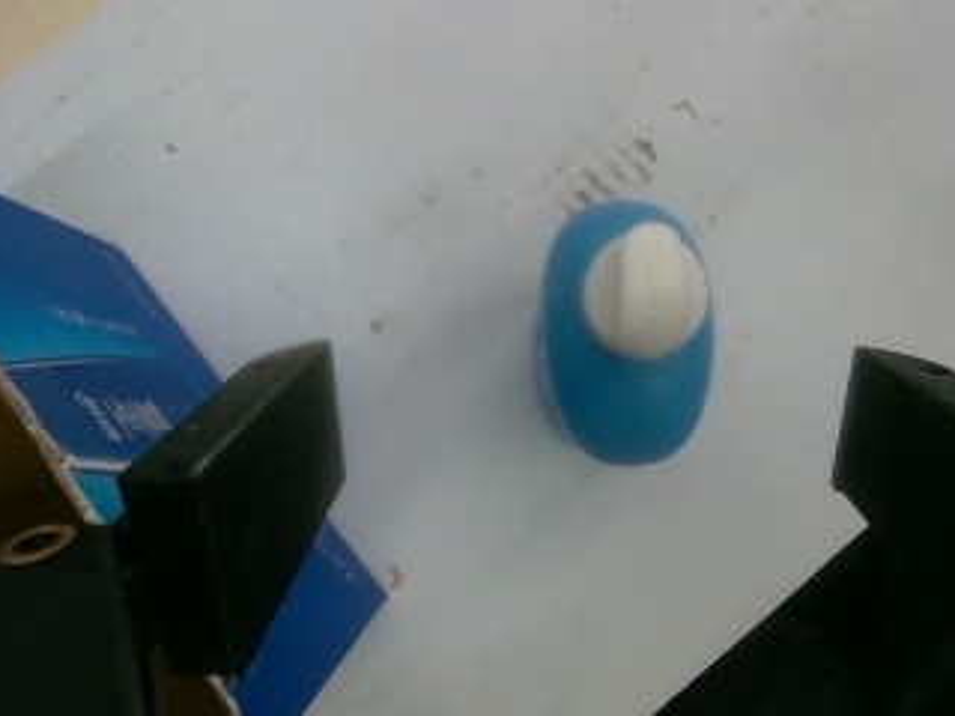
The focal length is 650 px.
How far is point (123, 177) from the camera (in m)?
0.36
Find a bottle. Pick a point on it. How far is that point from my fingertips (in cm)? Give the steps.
Where the fingertips would meet: pixel (584, 395), depth ≈ 11.2 cm
Bottle: pixel (625, 329), depth ≈ 16.5 cm
Forward = object depth - fingertip depth = 16.5 - 11.2 = 5.3 cm
Right of the fingertips ≈ 1.5 cm
Down from the fingertips ≈ -1.4 cm
Distance = √(forward² + right² + down²) = √(5.3² + 1.5² + (-1.4)²) = 5.7 cm
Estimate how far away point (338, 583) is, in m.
0.30
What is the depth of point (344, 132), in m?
0.36
